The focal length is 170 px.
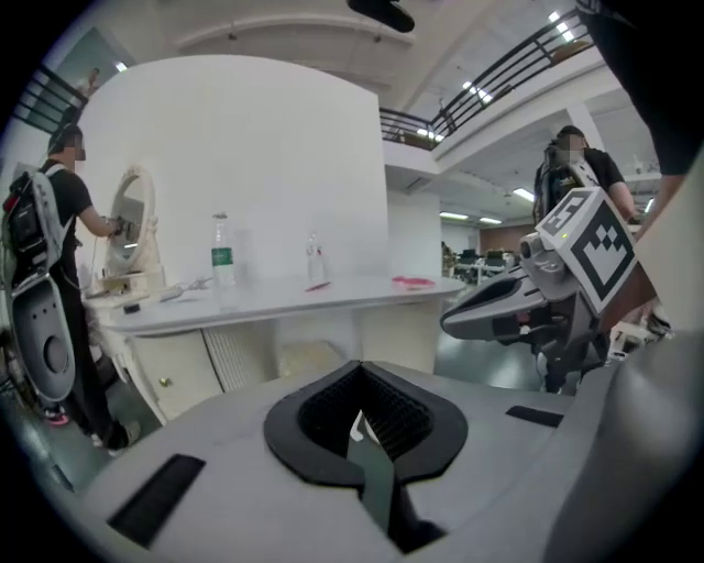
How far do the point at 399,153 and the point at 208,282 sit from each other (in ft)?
11.103

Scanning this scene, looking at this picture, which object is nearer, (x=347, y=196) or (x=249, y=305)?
(x=249, y=305)

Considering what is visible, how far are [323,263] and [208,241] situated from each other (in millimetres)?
626

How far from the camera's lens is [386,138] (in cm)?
262.6

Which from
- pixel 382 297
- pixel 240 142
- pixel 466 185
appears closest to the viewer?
pixel 382 297

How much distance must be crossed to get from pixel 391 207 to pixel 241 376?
13.125 feet

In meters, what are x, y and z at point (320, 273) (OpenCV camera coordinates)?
(-0.137, -0.035, 0.695)

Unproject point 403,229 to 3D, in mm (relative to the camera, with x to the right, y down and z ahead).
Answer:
(1200, -1250, 3778)

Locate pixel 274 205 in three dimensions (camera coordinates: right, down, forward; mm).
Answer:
(-393, -383, 744)

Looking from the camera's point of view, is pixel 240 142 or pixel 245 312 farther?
pixel 240 142

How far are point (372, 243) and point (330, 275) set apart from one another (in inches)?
11.32

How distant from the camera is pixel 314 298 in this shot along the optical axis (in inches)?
14.11

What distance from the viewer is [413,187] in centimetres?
345.5

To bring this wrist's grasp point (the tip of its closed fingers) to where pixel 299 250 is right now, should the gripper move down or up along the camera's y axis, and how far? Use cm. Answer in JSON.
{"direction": "up", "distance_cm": 21.1}

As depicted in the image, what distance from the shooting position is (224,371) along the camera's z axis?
1.145ft

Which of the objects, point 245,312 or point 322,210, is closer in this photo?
point 245,312

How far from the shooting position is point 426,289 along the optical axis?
0.386m

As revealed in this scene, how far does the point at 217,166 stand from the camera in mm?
630

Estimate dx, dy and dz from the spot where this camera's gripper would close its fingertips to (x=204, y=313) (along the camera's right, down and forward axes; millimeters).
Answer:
(-291, 9, 141)

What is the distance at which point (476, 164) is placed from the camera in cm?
210.7

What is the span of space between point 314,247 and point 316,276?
0.121m

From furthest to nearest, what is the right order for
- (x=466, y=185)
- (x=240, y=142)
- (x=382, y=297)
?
(x=466, y=185)
(x=240, y=142)
(x=382, y=297)

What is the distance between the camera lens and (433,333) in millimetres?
452

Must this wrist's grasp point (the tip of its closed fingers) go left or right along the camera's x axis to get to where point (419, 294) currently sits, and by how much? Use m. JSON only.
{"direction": "right", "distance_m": 0.145}

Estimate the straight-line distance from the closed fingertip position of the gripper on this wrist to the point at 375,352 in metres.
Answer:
0.435

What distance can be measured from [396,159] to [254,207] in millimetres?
2859

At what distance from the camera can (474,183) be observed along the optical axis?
285.8cm
